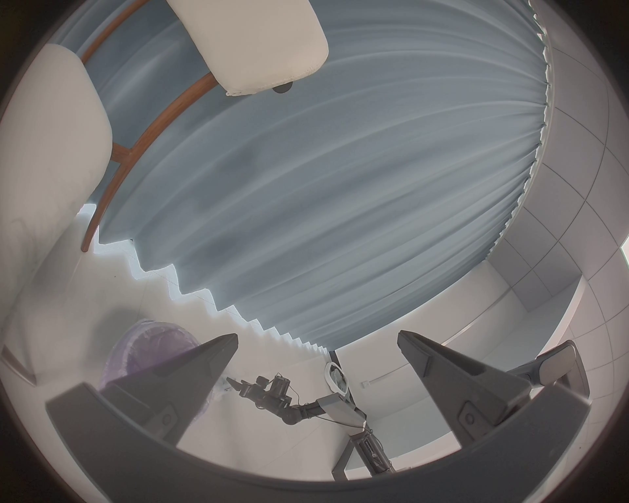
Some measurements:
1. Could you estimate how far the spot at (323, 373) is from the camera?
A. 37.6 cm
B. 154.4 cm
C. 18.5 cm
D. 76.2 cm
B
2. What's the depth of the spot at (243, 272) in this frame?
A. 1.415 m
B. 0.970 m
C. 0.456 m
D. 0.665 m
D
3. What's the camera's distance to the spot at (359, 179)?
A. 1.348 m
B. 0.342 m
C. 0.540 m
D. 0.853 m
C
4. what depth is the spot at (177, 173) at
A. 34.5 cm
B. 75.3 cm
A
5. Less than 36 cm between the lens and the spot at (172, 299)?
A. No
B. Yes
A
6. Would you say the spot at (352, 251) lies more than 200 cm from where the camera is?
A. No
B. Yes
A
